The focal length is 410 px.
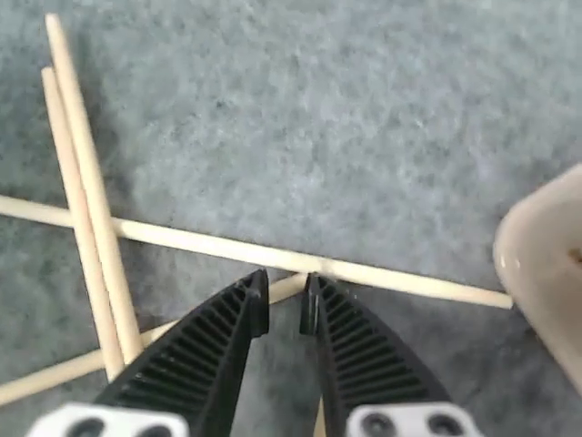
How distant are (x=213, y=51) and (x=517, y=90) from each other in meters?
0.102

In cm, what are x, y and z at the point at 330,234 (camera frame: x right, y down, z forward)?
(1.0, 0.5, 13.0)

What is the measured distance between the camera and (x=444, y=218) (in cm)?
12.9

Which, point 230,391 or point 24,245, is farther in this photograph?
point 24,245

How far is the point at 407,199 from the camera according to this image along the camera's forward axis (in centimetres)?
13.1

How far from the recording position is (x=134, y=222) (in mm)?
129

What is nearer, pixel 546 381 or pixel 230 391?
pixel 230 391

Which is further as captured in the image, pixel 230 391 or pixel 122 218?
pixel 122 218

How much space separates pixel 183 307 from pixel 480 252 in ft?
0.307

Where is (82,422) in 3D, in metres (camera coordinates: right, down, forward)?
(-0.037, 0.035, 0.070)

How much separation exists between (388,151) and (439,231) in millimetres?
30

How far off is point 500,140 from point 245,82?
0.086 m

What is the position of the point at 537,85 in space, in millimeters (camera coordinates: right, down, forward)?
(78, -44, 135)

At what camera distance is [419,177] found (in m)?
0.132

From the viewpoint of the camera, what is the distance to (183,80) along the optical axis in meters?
0.139

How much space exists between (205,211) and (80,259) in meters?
0.042

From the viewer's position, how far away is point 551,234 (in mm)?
119

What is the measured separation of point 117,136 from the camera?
0.447 ft

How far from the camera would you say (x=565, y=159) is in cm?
13.0

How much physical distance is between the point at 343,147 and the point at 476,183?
0.044m

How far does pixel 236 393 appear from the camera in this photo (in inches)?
4.02
